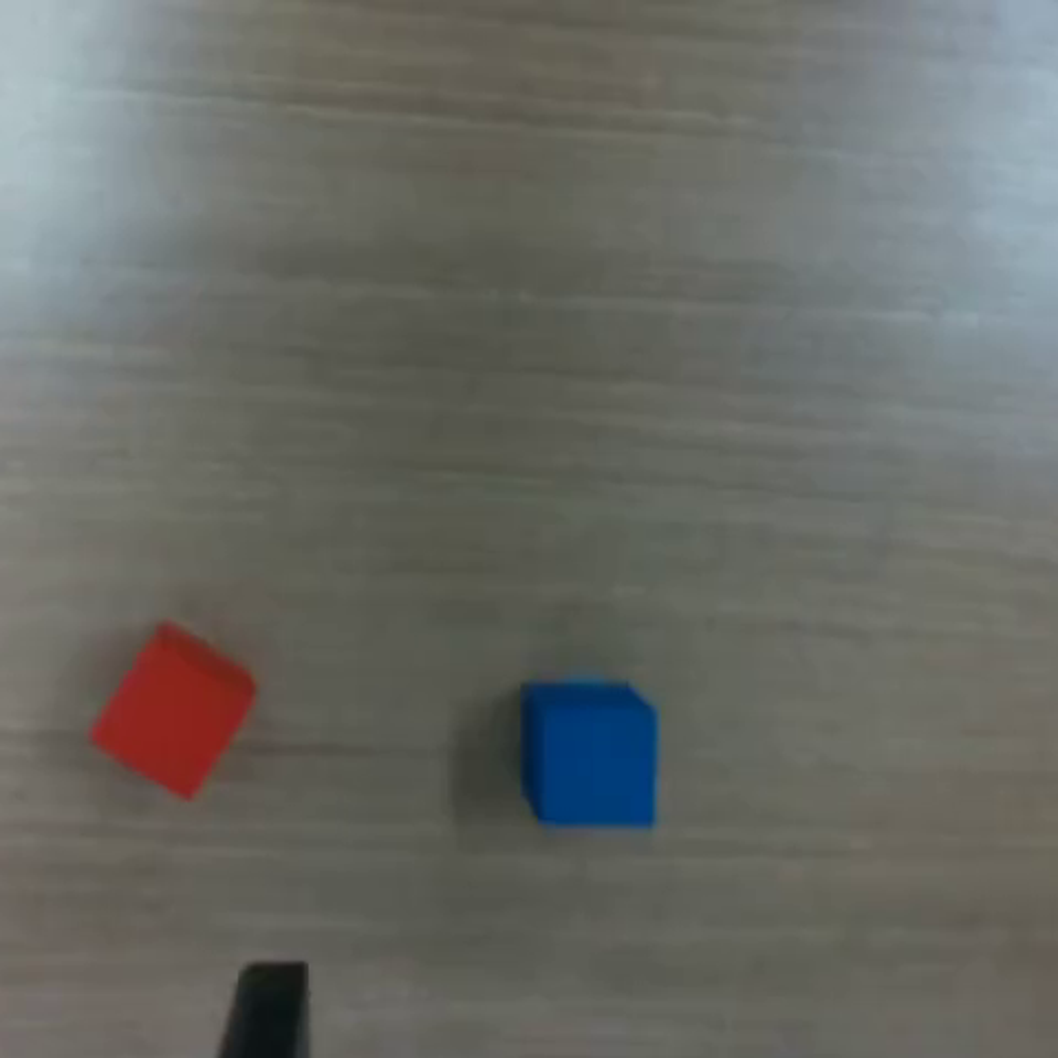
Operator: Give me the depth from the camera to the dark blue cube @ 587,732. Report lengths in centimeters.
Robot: 28.7 centimeters
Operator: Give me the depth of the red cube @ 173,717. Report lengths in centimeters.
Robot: 28.0 centimeters
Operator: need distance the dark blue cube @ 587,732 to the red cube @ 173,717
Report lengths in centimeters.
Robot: 8.7 centimeters
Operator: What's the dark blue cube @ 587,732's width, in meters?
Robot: 0.029 meters
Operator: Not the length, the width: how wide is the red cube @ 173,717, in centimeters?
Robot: 2.5 centimeters
